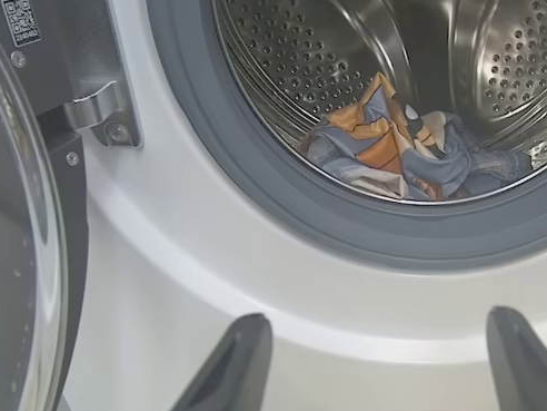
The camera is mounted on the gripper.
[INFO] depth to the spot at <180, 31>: 31.3 centimeters
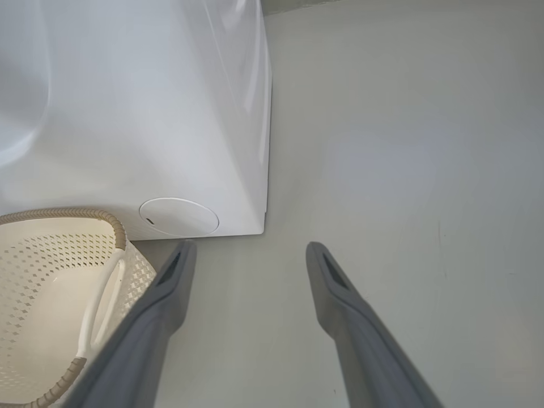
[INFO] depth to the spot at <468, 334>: 31.5 centimeters
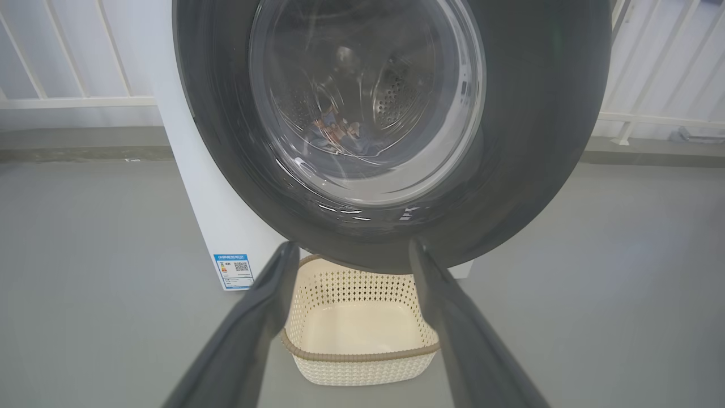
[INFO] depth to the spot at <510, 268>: 73.7 centimeters
